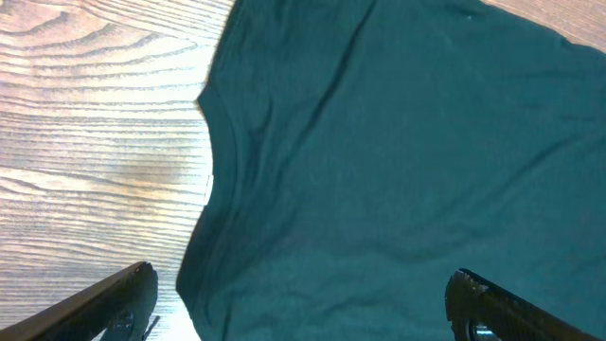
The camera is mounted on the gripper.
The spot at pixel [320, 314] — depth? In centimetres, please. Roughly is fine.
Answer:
30 centimetres
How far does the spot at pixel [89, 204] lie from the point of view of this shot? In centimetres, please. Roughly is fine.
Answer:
24 centimetres
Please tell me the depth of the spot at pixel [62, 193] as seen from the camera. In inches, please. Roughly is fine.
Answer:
9 inches
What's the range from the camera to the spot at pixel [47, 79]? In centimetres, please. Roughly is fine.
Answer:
23 centimetres
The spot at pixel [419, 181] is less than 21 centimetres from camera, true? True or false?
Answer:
false
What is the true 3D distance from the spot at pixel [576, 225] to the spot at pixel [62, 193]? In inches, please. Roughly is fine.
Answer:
23 inches
